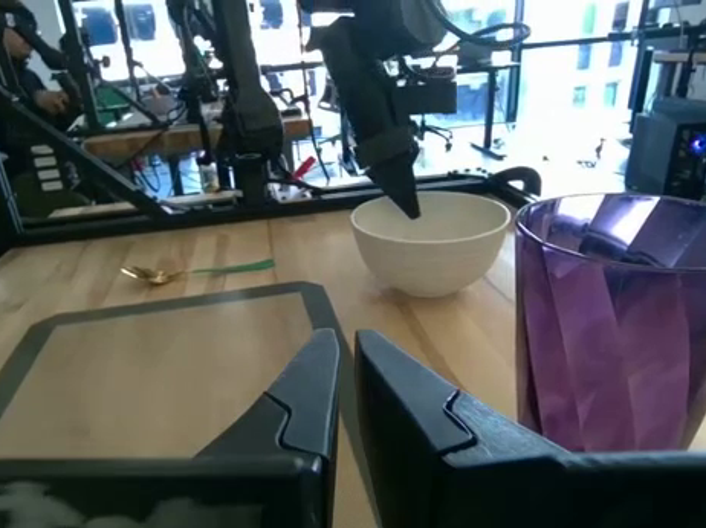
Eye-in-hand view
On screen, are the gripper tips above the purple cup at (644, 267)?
No.

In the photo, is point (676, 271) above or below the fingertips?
Point (676, 271) appears above the fingertips in the photo.

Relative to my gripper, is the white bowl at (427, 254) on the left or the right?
Right.

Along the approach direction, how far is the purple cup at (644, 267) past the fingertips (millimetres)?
Approximately 56 mm.

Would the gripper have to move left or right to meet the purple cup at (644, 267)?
Right for the purple cup at (644, 267).

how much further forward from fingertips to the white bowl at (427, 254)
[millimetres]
About 321 mm, forward only.

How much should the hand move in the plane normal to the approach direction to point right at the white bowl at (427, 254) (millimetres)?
Go 94 mm right and 84 mm down.

